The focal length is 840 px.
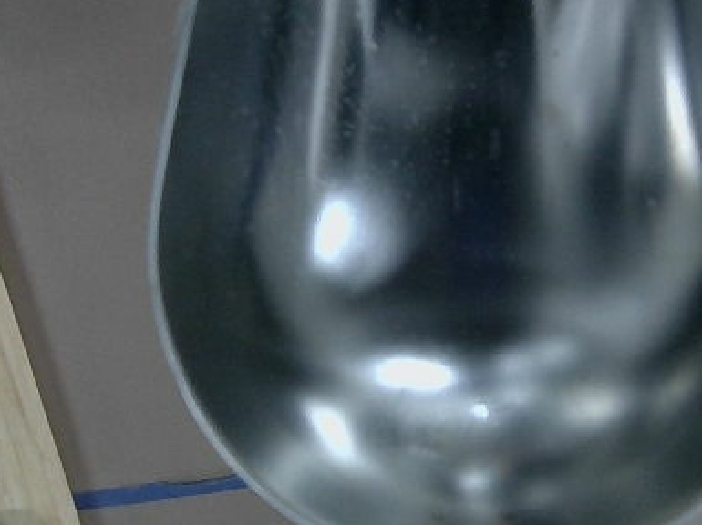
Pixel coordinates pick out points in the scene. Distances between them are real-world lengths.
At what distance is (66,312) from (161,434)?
0.07 metres

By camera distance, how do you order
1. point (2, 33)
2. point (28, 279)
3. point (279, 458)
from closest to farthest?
point (279, 458), point (2, 33), point (28, 279)

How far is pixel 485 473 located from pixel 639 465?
0.02m

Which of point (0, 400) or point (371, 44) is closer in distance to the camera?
point (371, 44)

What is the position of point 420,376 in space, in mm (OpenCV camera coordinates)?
(9, 14, 104)

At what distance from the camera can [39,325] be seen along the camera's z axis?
0.37 m

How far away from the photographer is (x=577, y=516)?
0.311 ft

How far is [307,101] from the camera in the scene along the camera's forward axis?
113 millimetres

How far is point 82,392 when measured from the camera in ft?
1.24

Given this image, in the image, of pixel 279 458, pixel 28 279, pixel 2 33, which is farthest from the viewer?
pixel 28 279

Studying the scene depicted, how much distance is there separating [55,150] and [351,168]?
0.26 m

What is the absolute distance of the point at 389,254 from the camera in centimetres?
10.8

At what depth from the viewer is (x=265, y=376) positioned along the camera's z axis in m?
0.11

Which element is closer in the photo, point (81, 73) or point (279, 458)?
point (279, 458)

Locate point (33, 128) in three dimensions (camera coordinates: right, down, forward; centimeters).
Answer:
(-12.3, -5.2, 33.6)

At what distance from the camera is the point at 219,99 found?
117 millimetres

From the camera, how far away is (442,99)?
11.3 cm

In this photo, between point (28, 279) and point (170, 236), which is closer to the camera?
point (170, 236)

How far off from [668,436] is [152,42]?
0.893ft

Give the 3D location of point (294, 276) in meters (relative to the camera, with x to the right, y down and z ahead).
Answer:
(-0.007, 0.002, 0.109)

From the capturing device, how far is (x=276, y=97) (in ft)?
0.38

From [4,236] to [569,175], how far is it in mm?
293

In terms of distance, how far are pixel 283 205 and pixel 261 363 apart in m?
0.02
